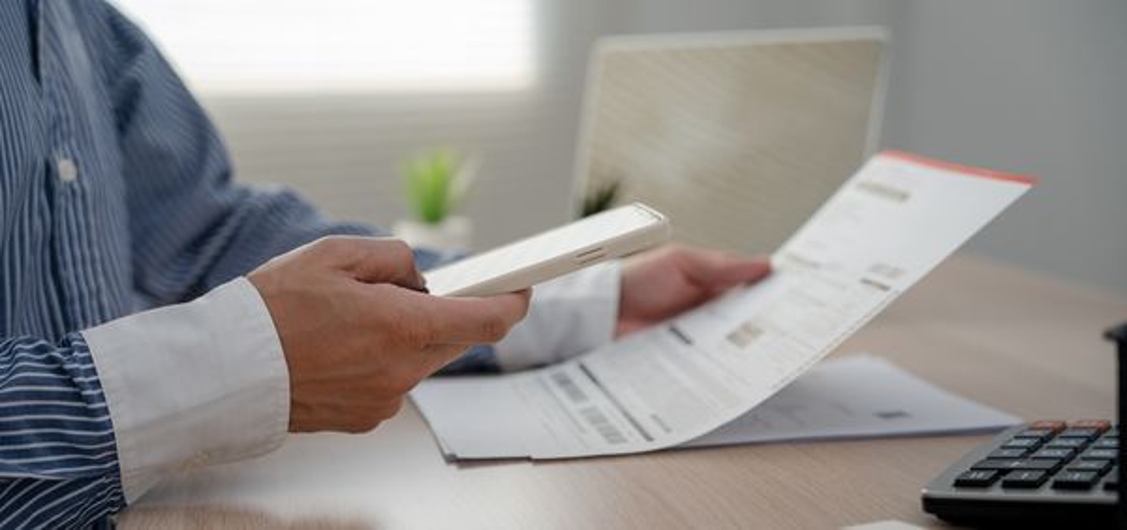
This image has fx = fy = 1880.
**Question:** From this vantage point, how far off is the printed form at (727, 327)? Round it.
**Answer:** 90 cm

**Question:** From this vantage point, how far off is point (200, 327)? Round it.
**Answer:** 73 cm

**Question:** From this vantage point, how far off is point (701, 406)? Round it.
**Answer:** 83 cm

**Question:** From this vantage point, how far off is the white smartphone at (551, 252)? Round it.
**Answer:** 78 cm

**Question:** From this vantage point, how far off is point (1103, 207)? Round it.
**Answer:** 203 cm

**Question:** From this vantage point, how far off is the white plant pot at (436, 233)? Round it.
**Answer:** 180 cm

